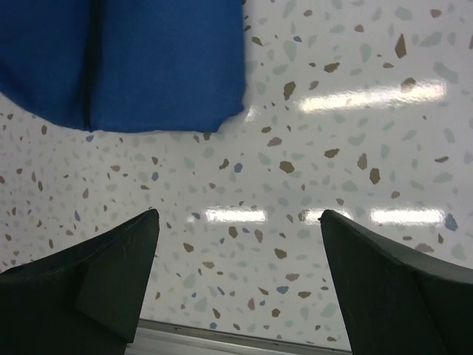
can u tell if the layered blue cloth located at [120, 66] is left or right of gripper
left
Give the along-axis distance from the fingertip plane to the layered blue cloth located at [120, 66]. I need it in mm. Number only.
309
